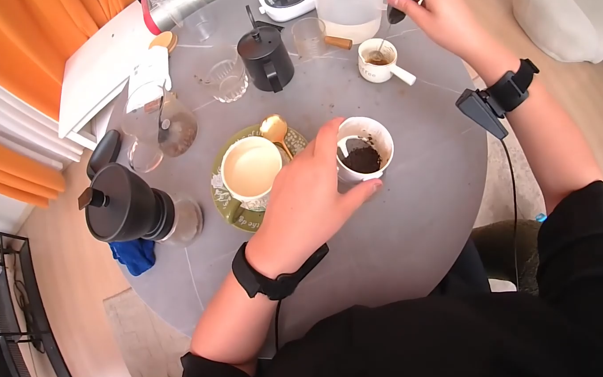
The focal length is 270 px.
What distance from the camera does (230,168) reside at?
1.231ft

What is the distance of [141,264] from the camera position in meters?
0.394

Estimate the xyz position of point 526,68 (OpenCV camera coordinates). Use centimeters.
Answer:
(23.8, -12.4, 19.4)

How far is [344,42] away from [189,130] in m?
0.307

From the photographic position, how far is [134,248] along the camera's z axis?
0.376 metres

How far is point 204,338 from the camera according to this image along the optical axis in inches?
10.86

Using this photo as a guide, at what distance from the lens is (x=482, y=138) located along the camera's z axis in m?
0.369

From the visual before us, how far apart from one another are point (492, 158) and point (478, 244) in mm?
638

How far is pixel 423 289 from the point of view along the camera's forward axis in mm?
347

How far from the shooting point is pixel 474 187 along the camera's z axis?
1.179 ft

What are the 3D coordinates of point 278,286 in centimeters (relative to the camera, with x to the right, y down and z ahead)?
(-2.2, 9.0, 24.1)

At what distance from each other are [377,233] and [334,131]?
0.590ft

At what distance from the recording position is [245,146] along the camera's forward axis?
14.51 inches

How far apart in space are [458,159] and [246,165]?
32.9 cm

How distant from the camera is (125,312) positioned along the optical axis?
108.3 cm

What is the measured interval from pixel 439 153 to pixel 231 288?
34.7cm

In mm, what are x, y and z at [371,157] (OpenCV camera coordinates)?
(85, -37, 325)
